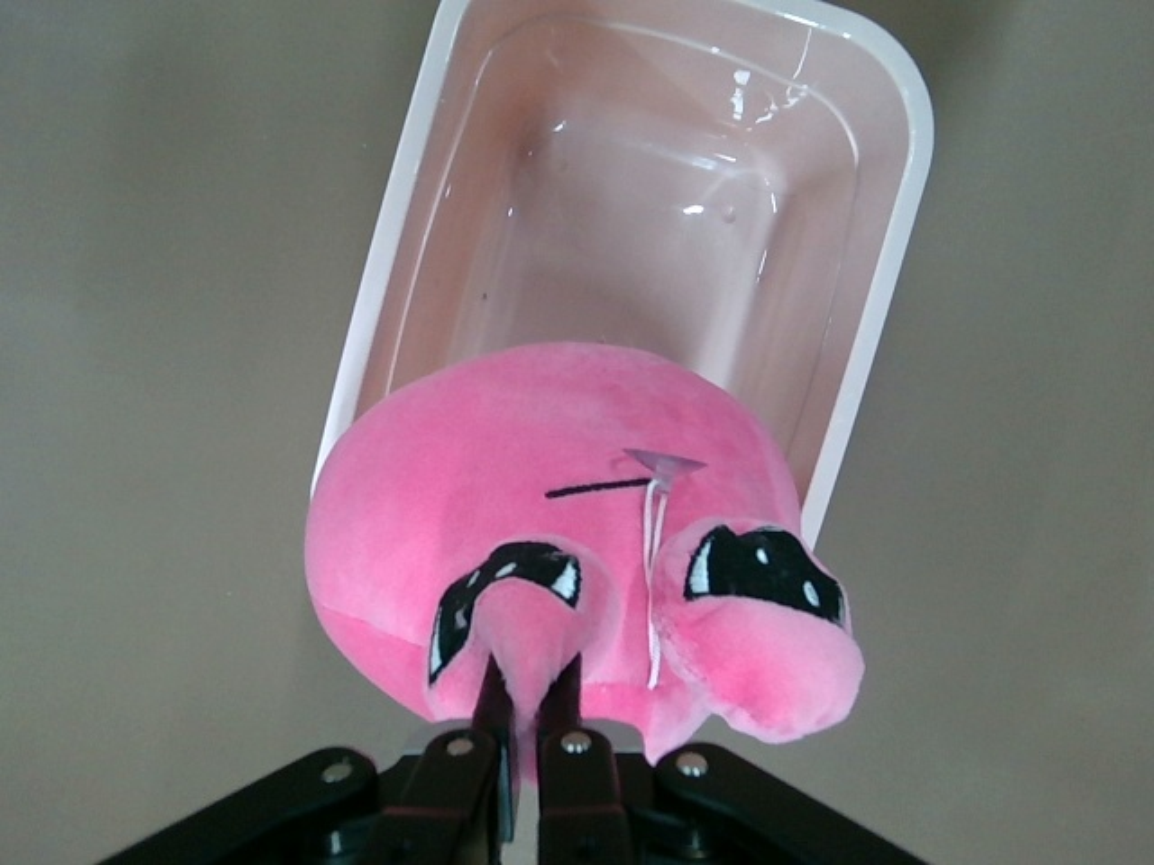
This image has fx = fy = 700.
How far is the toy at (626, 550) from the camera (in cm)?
20.7
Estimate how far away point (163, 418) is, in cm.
45.7
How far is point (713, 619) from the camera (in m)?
0.16
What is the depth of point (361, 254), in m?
0.45
